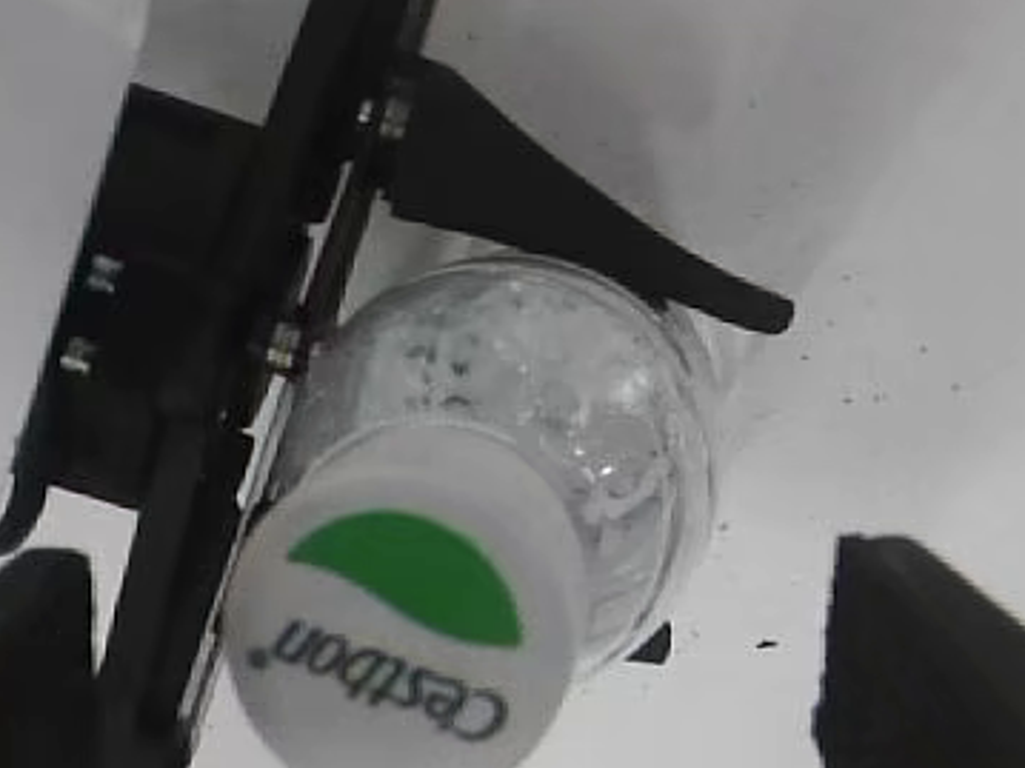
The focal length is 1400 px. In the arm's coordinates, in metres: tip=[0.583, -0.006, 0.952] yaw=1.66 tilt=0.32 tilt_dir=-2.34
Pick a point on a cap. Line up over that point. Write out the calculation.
Cap: pixel (401, 612)
Spot straight below the gripper: (464, 647)
Gap right in the picture ≈ -0.006 m
Gap up in the picture ≈ 0.003 m
Picture right, in the arm's axes = (cos(yaw), sin(yaw)) = (cos(1.66), sin(1.66)) = (-0.089, 0.996)
Picture up, in the arm's axes = (-sin(yaw), cos(yaw)) = (-0.996, -0.089)
Move = gap right × picture right + gap up × picture up = -0.006 × (-0.089, 0.996) + 0.003 × (-0.996, -0.089) = (-0.002, -0.006) m
Target = tip + move = (0.583, -0.006) + (-0.002, -0.006) = (0.581, -0.012) m
Distance to move = √((-0.002)² + (-0.006)²) = 0.006 m
Lined up before moving (within 0.02 m)? 0.006 < 0.02, so yes
